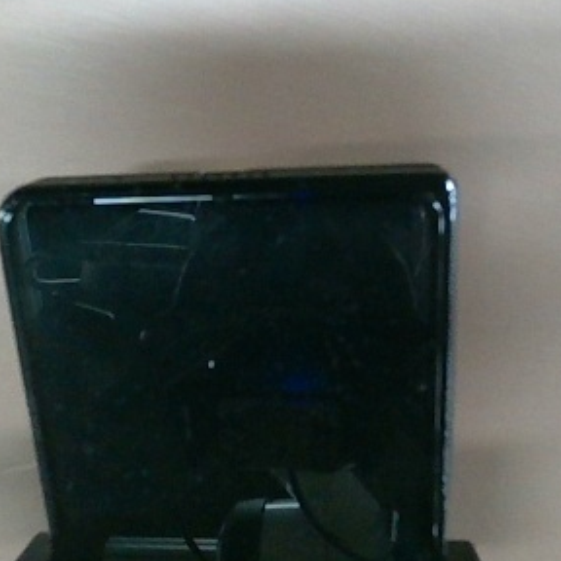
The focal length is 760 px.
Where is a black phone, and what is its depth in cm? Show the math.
Position in the image: (234, 334)
Opposite edges: (39, 461), (445, 461)
Span in pixels = 445 - 39 = 406 px
Real span: about 6.7 cm
Distance from the camera = focal length * real span / span in pixels = 760 * 6.7 / 406 = 12.5 cm
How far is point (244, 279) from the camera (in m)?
0.11
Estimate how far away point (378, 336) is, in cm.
11.6
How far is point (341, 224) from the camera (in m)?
0.11
